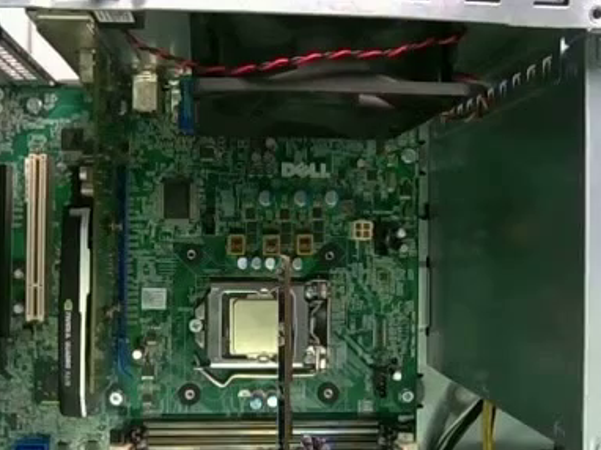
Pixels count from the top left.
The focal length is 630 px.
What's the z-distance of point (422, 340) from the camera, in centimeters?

35.8

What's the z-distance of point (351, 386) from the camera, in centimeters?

34.3

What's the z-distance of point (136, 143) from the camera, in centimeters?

32.9

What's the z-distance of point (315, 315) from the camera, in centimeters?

33.9

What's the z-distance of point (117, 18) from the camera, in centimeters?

18.9

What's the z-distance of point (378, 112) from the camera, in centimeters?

24.3

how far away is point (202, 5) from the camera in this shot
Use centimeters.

17.9

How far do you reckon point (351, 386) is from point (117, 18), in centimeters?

23.2

